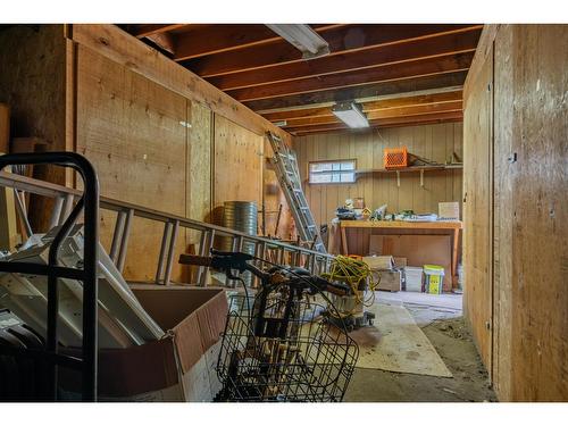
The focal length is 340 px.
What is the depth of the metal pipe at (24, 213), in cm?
189.4
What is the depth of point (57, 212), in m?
1.838
